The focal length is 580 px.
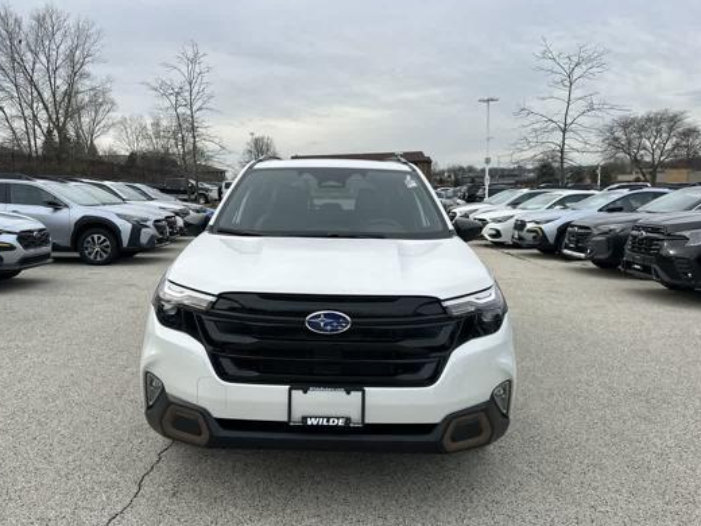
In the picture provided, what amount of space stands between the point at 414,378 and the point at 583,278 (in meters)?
8.88

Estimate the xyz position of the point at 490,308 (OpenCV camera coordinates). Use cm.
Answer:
(67, 22, 282)

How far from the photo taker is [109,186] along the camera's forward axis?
16320mm

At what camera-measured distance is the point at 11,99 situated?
141ft

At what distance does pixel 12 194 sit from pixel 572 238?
36.3 feet

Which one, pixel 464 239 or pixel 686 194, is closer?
pixel 464 239

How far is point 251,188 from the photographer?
4.30m

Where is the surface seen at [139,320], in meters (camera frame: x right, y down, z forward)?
(-2.42, 0.66, 6.52)

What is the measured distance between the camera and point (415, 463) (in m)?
3.26

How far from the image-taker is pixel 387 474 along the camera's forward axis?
3140mm

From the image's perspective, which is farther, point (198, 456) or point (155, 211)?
point (155, 211)

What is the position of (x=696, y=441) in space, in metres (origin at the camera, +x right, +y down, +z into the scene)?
(2.16, 1.12, 3.69)

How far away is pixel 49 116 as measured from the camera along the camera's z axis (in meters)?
45.4

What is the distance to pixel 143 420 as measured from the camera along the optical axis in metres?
3.74

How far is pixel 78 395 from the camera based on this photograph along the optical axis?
4130 millimetres

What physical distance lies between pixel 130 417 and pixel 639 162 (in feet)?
287

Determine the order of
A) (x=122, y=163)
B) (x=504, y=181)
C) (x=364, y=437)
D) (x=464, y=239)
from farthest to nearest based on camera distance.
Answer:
(x=504, y=181) → (x=122, y=163) → (x=464, y=239) → (x=364, y=437)

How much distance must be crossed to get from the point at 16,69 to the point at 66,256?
39.0 metres

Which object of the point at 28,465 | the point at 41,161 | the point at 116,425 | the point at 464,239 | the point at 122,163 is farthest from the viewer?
the point at 122,163

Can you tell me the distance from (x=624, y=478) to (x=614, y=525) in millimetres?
519

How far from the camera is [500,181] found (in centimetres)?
7038

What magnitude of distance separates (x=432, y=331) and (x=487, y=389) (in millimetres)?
388

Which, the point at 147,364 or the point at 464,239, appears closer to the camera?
the point at 147,364
